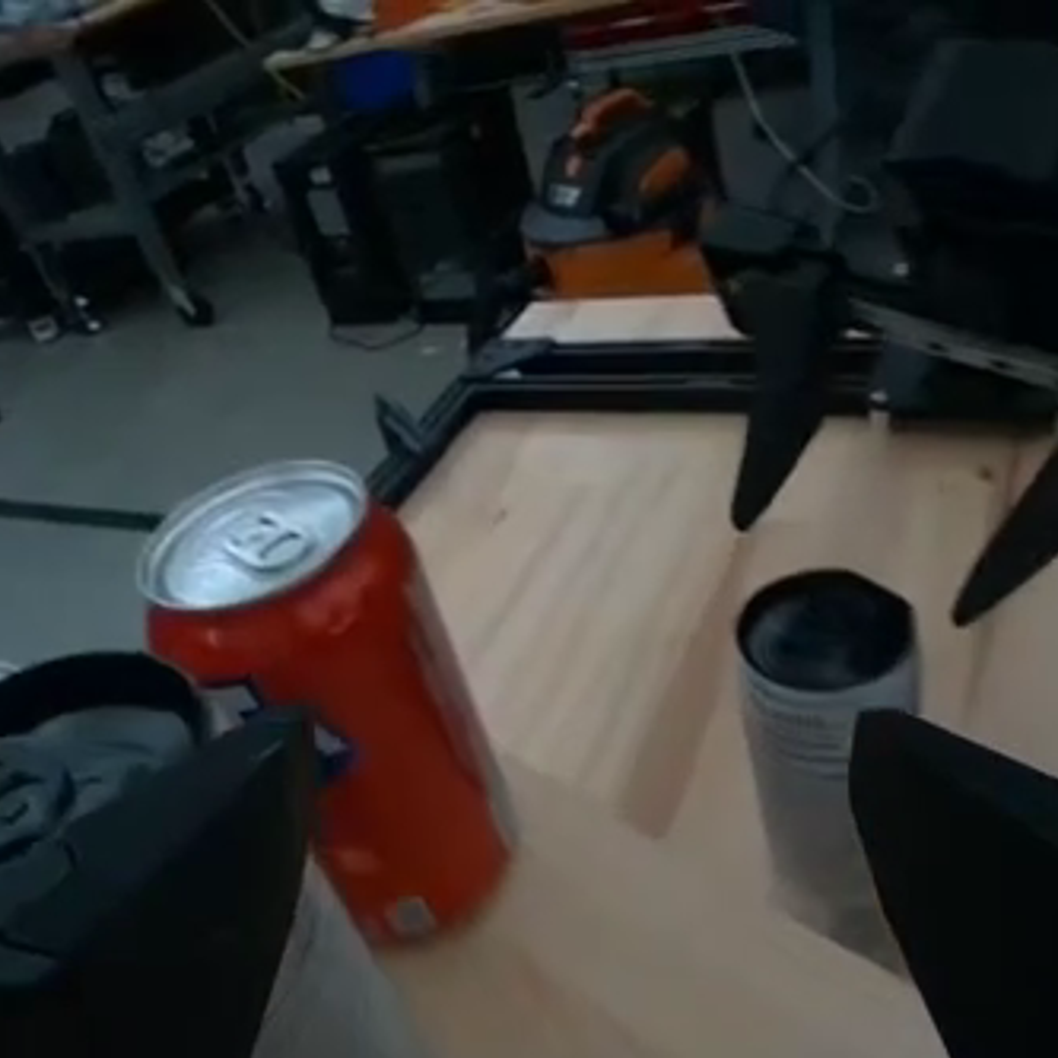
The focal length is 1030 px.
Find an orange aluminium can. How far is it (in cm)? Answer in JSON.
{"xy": [290, 605], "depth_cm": 21.7}
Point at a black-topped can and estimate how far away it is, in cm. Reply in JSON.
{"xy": [827, 630], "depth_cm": 32.4}
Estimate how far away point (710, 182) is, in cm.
226.6
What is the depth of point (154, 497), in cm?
262.8
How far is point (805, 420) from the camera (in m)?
0.33
